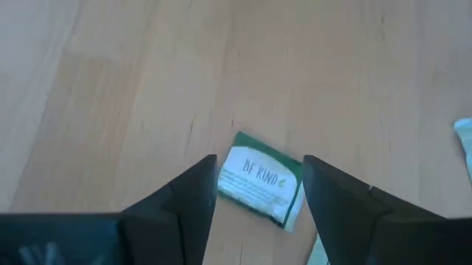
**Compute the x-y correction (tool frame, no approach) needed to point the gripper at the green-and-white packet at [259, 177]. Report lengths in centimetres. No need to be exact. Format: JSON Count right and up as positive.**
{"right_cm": 0, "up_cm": -2}

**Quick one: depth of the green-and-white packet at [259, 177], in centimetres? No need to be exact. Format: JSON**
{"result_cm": 14}

